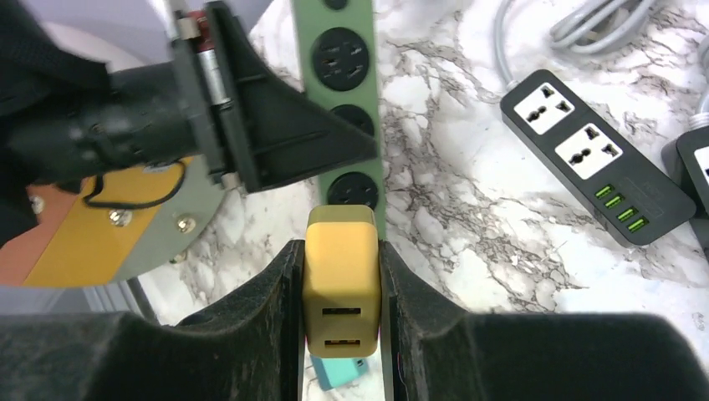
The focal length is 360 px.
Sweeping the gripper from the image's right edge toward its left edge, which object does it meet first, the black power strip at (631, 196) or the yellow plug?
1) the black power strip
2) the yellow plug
1
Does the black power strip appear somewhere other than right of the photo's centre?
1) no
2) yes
1
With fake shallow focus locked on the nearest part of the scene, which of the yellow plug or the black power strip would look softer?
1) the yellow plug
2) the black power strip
2
